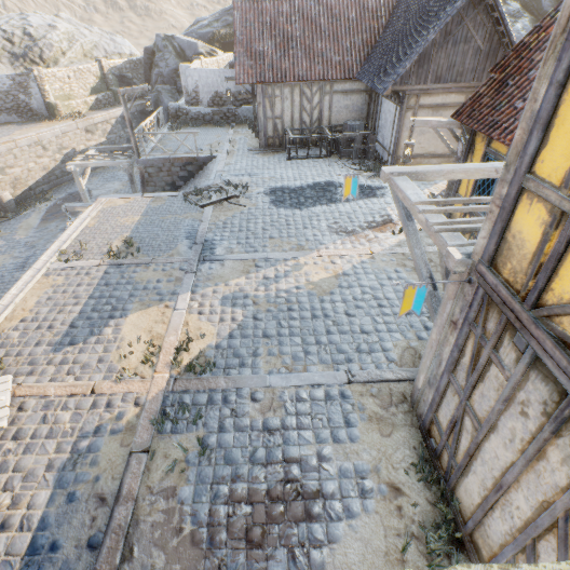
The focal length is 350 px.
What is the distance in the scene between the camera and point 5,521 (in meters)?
4.43

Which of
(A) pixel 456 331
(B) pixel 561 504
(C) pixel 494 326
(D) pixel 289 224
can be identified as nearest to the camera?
(B) pixel 561 504

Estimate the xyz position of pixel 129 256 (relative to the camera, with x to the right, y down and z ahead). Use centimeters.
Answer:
(-444, -82, 958)

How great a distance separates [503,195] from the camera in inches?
130

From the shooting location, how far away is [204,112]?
70.7 feet

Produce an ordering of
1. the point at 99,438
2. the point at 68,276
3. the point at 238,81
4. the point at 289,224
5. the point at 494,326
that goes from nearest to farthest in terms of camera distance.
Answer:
the point at 494,326 < the point at 99,438 < the point at 68,276 < the point at 289,224 < the point at 238,81

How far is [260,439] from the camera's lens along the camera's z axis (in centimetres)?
533

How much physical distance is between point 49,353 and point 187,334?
2765 millimetres

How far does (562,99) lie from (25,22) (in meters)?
44.7

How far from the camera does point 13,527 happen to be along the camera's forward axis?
14.4ft

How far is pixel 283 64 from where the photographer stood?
606 inches

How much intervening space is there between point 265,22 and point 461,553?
761 inches

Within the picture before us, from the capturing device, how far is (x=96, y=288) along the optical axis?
27.5 feet

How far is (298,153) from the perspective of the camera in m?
16.1

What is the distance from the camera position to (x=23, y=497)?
4.67 metres

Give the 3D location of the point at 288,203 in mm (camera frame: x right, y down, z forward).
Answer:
(105, -2868, 12098)

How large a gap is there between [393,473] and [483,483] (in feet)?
4.33

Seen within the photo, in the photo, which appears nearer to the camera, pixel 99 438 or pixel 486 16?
pixel 99 438

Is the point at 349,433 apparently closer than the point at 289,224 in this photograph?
Yes

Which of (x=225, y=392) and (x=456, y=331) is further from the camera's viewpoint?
(x=225, y=392)

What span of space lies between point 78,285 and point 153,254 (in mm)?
2086

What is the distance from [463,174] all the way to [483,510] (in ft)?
16.6

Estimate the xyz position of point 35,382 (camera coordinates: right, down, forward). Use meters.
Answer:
(-4.61, 1.79, 6.17)
